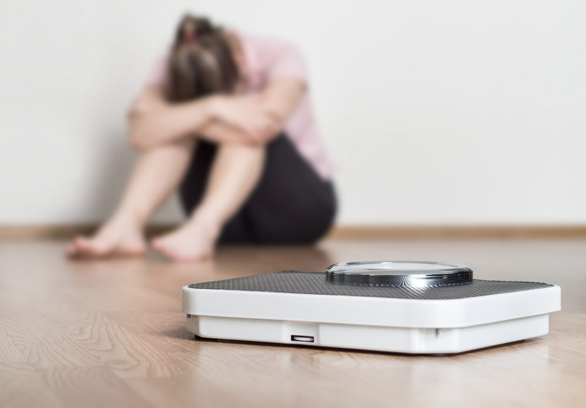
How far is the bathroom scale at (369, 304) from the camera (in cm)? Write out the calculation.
Opposite edges: (181, 308), (560, 308)
Real span ≈ 33.4 cm
Apparent span = 560 - 181 = 379 px
Focal length ≈ 1580 px
Distance from the camera = focal length * real span / apparent span = 1580 * 33.4 / 379 = 139.2 cm
